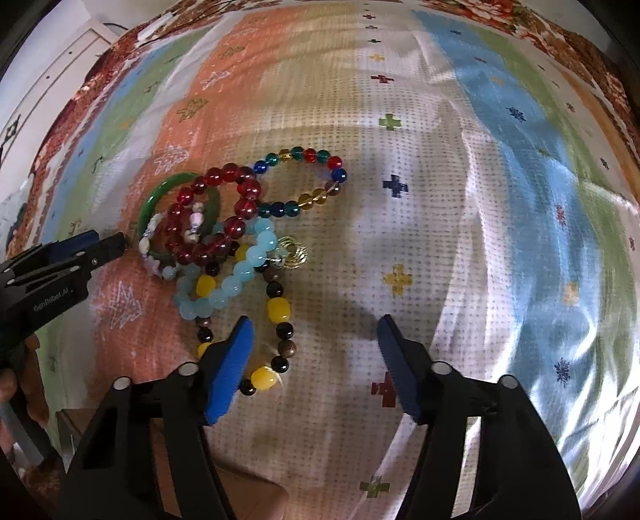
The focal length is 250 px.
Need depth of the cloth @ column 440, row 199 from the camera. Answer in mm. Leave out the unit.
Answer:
130
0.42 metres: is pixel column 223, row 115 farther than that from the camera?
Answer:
No
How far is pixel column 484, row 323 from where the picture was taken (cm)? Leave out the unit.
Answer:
10.9
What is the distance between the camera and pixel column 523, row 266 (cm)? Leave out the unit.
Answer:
11.3
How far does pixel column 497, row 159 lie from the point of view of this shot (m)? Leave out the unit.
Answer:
0.130
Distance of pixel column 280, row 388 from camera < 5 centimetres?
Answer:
No
